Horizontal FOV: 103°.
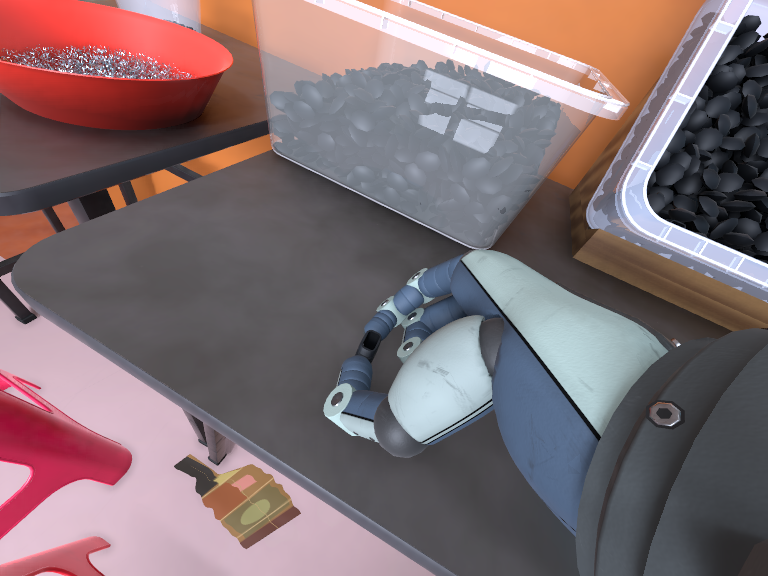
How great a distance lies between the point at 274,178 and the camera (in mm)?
289

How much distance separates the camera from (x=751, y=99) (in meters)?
0.25

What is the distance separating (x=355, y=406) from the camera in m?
0.10

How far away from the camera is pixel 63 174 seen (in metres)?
0.22

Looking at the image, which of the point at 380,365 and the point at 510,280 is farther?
the point at 380,365

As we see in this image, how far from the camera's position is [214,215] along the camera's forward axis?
0.23 m

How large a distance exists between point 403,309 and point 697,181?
268 mm

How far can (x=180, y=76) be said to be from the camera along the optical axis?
14.13 inches

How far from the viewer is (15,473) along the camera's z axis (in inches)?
25.55

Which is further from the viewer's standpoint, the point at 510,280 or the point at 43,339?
the point at 43,339

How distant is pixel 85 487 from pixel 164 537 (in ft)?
0.68

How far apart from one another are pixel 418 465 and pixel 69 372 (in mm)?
1070

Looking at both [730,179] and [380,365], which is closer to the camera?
[380,365]

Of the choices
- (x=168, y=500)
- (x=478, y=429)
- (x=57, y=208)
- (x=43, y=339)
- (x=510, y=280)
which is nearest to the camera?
(x=510, y=280)

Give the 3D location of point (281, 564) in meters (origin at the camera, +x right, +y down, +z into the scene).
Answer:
(-0.219, 0.591, 0.655)

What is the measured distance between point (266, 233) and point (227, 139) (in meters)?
0.17

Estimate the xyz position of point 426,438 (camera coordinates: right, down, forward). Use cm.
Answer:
(1.2, 4.2, 8.5)

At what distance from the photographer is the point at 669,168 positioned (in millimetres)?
234

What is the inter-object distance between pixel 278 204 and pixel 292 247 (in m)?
0.06

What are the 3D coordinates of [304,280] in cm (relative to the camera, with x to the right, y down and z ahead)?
(-5.5, -0.5, 21.2)

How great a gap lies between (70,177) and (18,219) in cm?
136.9

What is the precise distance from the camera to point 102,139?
0.868ft

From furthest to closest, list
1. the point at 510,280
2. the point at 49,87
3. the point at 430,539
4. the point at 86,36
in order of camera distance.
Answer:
the point at 86,36, the point at 49,87, the point at 430,539, the point at 510,280
